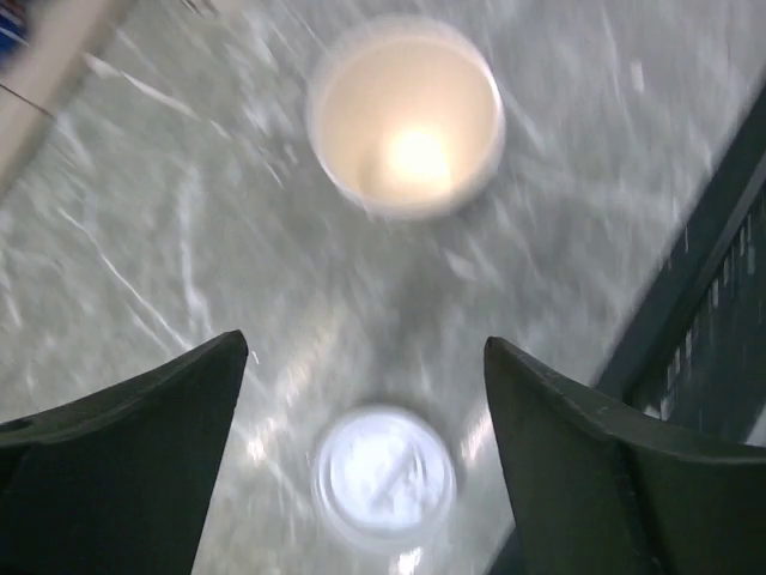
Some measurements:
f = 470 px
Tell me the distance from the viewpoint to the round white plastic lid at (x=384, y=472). ~12.3 in
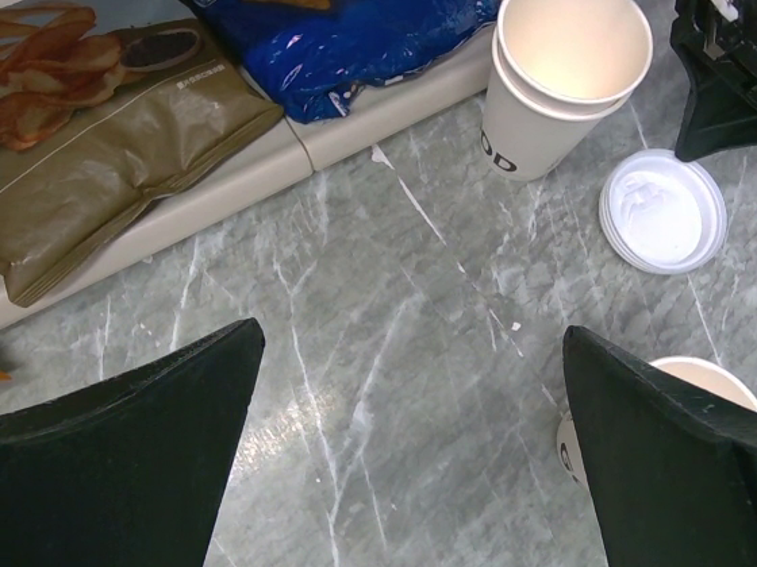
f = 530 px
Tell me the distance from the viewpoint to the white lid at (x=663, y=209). ~15.3 in
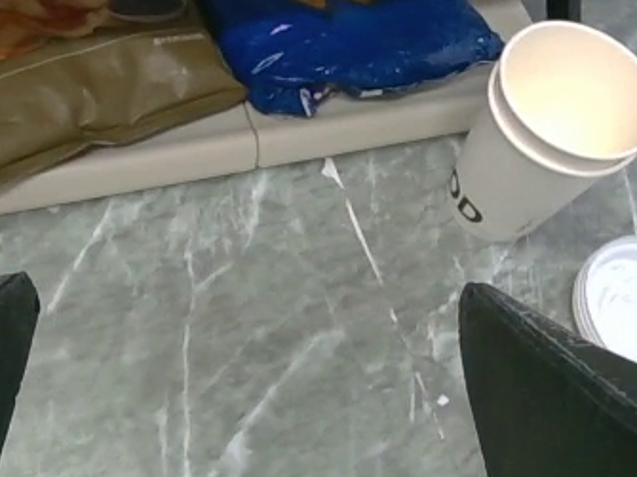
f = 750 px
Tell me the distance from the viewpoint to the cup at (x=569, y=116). ~16.2 in
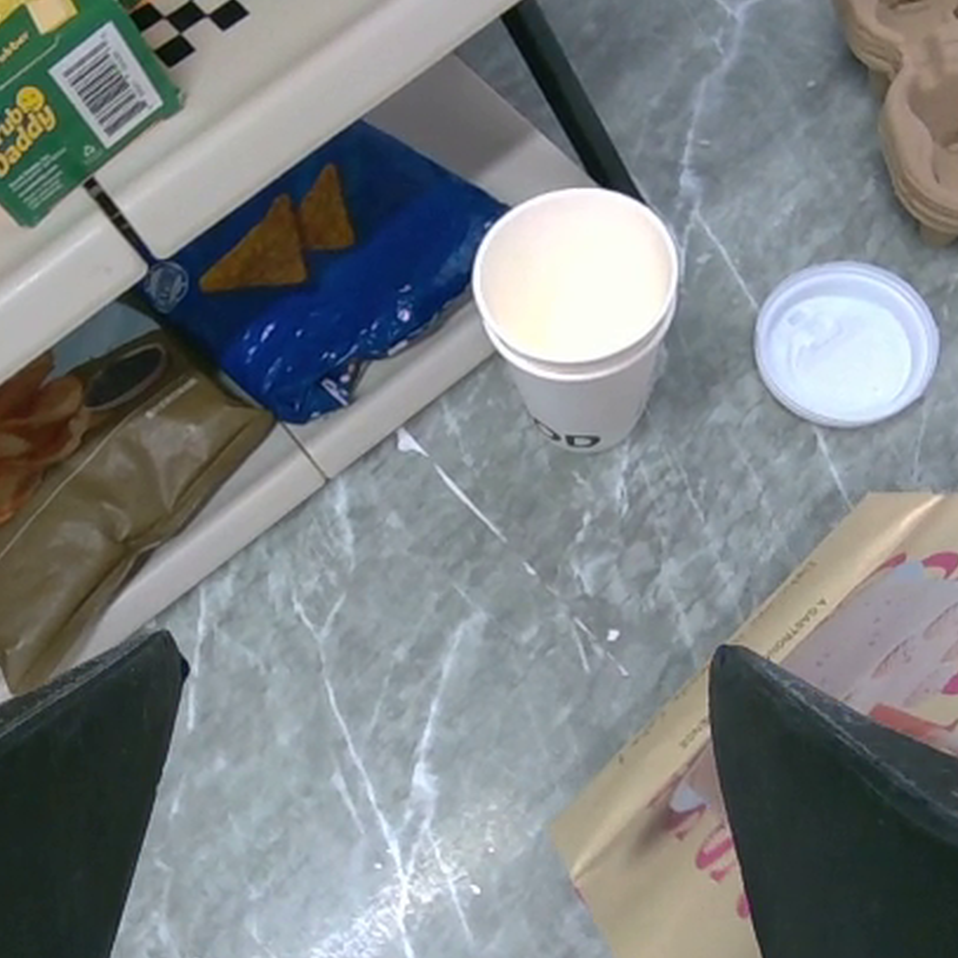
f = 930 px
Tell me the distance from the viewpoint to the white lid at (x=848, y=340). ~19.4 in
